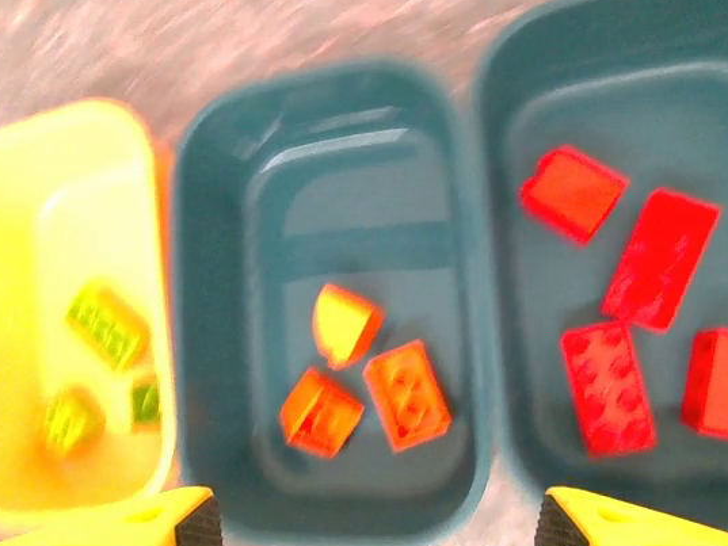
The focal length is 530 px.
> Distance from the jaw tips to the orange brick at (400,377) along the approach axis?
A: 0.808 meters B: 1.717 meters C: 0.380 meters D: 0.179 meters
D
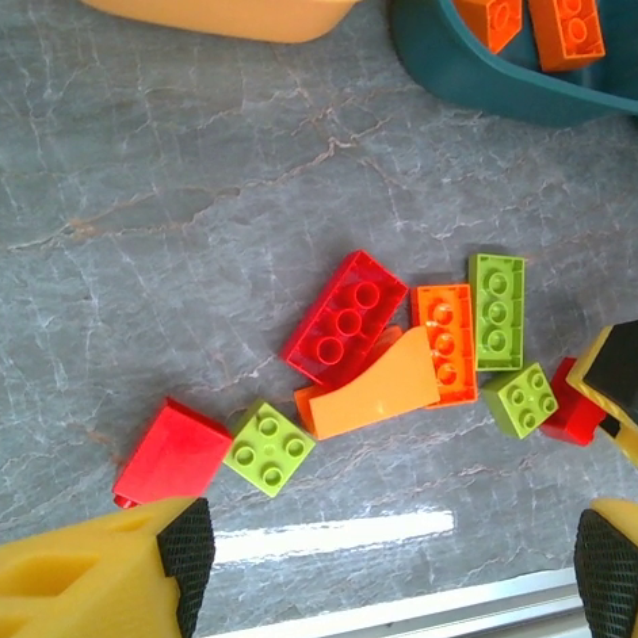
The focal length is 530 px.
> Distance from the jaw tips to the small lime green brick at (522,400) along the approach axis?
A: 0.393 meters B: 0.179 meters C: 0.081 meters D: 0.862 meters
B
